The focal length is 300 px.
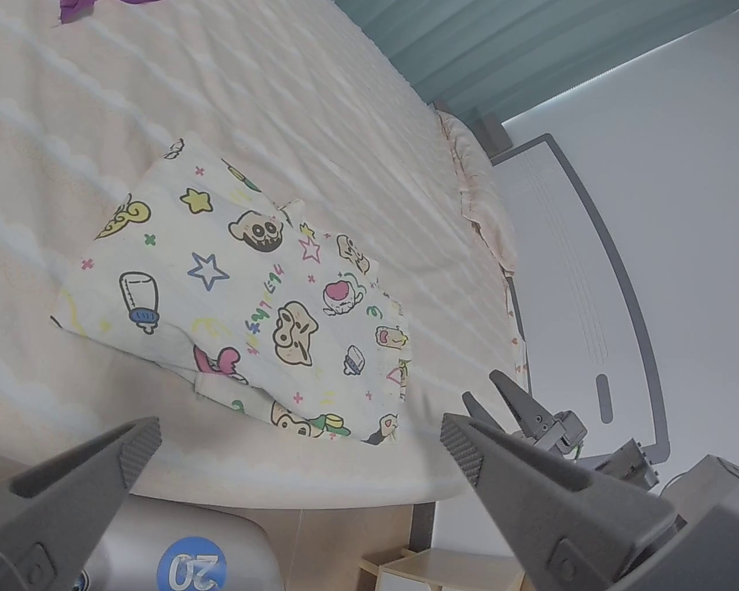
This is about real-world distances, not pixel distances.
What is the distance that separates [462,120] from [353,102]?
1.471 meters

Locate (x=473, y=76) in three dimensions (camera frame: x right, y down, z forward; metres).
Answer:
(0.638, -1.180, 1.427)

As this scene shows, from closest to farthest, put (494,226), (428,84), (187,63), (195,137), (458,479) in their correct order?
(195,137) < (187,63) < (458,479) < (494,226) < (428,84)

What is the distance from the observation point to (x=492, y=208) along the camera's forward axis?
1013 millimetres

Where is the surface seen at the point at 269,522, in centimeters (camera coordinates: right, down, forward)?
(-21.6, 57.3, 61.8)

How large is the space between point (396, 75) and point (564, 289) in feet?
3.426

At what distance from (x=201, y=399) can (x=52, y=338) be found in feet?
0.354

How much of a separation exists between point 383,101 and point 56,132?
777 millimetres

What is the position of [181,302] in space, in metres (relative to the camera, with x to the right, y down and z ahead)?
(-0.107, 0.005, 0.151)

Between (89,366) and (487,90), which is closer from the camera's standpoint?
(89,366)

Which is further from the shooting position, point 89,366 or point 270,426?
point 270,426

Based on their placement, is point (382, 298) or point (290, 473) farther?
point (382, 298)

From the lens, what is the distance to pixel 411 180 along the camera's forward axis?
0.648 m

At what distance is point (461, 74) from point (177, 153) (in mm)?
1785

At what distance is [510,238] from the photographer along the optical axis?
1.167m

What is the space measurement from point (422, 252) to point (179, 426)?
49.5cm

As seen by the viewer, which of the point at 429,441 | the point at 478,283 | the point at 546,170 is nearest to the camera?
the point at 429,441

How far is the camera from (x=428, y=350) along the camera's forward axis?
1.606 ft

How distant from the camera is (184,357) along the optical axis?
159mm

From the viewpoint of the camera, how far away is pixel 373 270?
356mm

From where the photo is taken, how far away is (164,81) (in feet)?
0.694

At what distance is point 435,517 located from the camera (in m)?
1.002

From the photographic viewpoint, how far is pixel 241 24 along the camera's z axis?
337 millimetres
